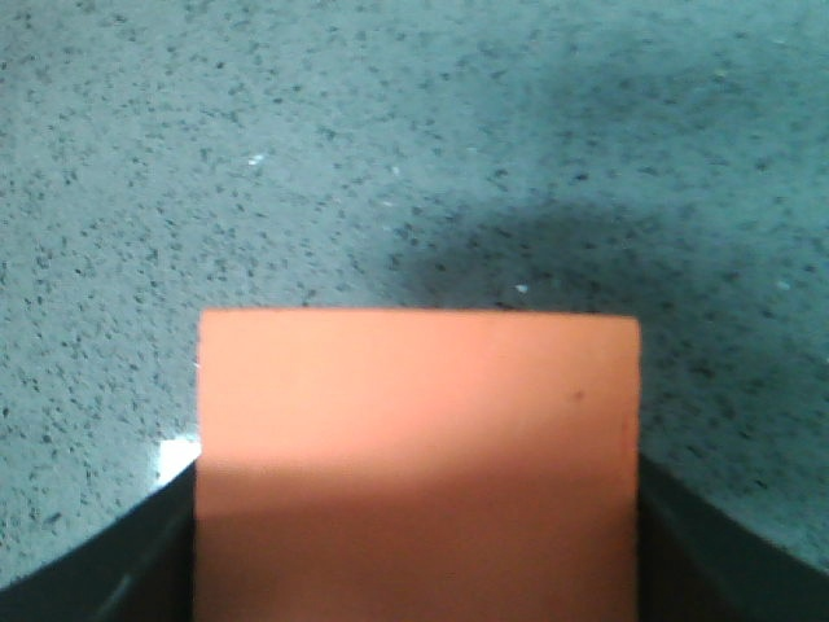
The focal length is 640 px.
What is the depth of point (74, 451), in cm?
20.2
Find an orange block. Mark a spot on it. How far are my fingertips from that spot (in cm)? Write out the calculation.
Where the fingertips would meet: pixel (426, 471), depth ≈ 11.7 cm
Orange block: pixel (404, 465), depth ≈ 8.4 cm
Ahead = object depth - fingertip depth = 8.4 - 11.7 = -3.3 cm
Right of the fingertips ≈ -0.4 cm
Down from the fingertips ≈ -1.0 cm
Total distance = √(ahead² + right² + down²) = √((-3.3)² + (-0.4)² + (-1.0)²) = 3.5 cm
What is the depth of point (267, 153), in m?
0.201
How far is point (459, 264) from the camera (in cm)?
19.2
